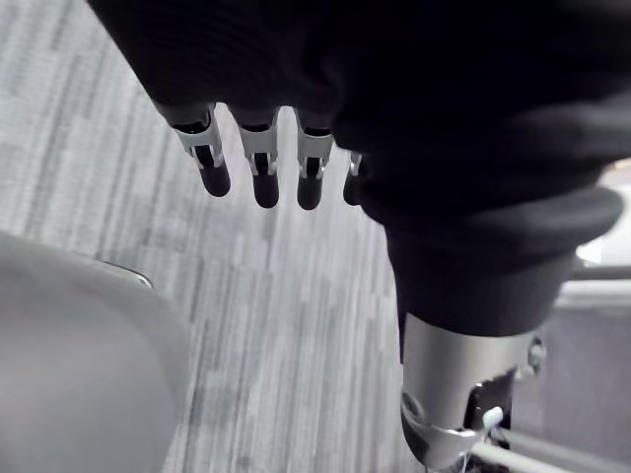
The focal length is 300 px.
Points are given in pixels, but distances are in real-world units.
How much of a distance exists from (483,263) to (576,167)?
0.020 metres

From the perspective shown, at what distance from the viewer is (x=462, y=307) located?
6.3 centimetres

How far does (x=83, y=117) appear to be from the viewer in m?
0.537

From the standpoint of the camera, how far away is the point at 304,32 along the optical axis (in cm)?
5.6

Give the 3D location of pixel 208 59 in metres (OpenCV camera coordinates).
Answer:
(-0.027, -0.045, 0.071)

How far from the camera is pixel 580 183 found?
0.046 metres

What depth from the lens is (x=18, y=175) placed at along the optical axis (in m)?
0.481

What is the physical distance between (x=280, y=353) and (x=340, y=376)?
0.247m

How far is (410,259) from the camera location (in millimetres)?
64

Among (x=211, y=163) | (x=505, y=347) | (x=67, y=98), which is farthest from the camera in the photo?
(x=67, y=98)

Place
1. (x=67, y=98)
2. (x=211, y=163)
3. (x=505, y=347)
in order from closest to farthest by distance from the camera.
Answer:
(x=505, y=347), (x=211, y=163), (x=67, y=98)

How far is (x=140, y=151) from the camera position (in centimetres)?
59.4

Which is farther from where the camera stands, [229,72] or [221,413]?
[221,413]

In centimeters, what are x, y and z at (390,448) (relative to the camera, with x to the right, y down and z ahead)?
(24.1, 71.5, 106.5)

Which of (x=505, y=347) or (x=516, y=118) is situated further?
(x=505, y=347)

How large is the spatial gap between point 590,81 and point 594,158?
0.011 m

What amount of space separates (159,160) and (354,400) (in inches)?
34.26

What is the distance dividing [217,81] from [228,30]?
17 millimetres

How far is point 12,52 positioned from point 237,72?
0.688 meters

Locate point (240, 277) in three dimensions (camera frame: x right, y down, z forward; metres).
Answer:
(-0.201, 0.074, 0.725)

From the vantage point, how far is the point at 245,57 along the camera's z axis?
6.8 centimetres

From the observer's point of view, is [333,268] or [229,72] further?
[333,268]

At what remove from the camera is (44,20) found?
1.648ft
